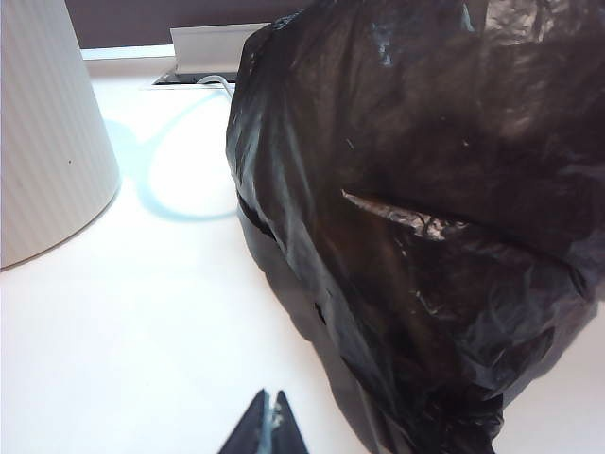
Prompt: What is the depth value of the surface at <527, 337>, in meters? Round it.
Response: 0.16 m.

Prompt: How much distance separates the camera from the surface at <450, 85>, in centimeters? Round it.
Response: 15 cm.

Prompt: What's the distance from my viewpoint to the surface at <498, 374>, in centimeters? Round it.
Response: 16 cm.

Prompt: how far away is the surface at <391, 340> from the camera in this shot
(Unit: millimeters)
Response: 151 mm.

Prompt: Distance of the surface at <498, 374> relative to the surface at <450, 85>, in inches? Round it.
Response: 4 in.

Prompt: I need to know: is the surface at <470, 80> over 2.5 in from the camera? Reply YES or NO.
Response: YES.

